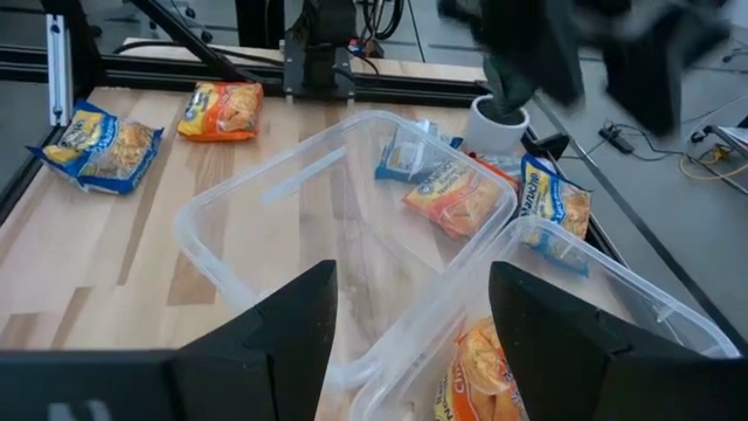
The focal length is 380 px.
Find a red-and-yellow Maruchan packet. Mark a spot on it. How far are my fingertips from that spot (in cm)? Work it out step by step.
Where the fingertips would meet: at (415, 277), depth ≈ 10.9 cm
Red-and-yellow Maruchan packet: at (222, 112), depth ≈ 55.5 cm
Forward = object depth − fingertip depth = 55.5 − 10.9 = 44.6 cm
Right of the fingertips ≈ -24.0 cm
Down from the fingertips ≈ -16.5 cm
Straight-line distance = √(forward² + right² + down²) = √(44.6² + (-24.0)² + (-16.5)²) = 53.3 cm
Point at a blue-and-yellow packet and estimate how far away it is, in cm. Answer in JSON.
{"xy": [102, 153], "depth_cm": 47.1}
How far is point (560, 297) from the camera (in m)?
0.081
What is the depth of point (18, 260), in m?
0.398
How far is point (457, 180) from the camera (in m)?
0.395
